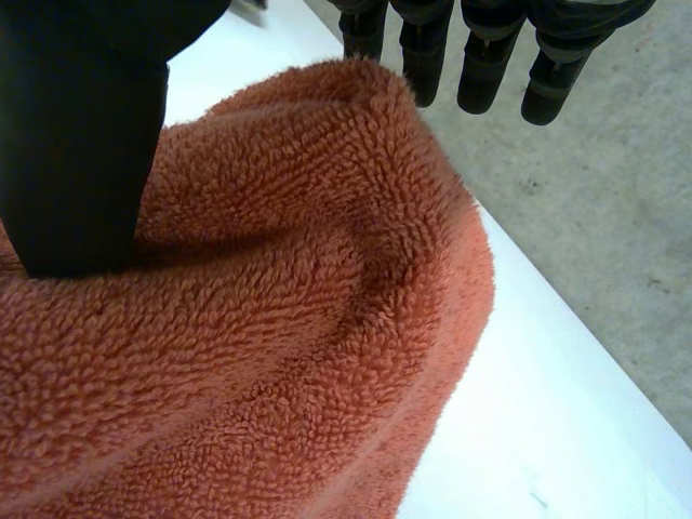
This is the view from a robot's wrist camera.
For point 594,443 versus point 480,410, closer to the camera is point 480,410.
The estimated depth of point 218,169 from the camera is 78 mm.
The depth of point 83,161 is 66 mm.
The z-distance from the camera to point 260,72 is 451 mm.
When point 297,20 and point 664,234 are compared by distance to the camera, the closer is point 664,234.
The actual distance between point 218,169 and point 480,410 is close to 311 mm.
